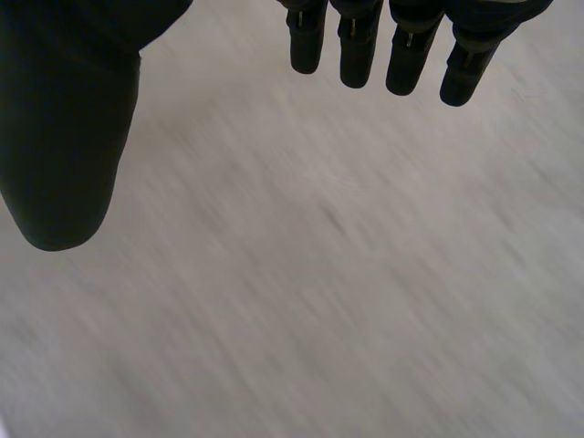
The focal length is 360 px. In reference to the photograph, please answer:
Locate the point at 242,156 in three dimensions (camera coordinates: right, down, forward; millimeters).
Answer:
(-82, -105, 635)

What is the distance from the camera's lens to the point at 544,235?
2.166 feet

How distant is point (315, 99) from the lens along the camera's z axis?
0.680 metres

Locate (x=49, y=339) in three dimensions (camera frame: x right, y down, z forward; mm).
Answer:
(-355, 184, 529)

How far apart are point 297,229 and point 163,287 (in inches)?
9.21

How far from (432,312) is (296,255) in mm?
247

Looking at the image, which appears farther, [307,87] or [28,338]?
[307,87]

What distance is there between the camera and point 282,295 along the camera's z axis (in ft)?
1.907

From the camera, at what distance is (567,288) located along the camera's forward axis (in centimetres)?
63.8

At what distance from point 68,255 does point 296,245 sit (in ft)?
1.186

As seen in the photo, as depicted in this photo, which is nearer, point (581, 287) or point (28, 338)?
point (28, 338)

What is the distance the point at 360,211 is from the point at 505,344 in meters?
0.330

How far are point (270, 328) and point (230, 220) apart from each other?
188 millimetres

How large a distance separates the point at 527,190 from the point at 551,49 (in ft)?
1.141

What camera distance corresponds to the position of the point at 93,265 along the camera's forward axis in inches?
22.14

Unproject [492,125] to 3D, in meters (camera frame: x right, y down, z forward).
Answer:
(0.404, -0.180, 0.709)

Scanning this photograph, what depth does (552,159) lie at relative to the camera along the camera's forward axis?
0.706 m

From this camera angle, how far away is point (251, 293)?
1.893 feet

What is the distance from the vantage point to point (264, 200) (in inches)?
24.35

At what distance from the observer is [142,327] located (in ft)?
1.796
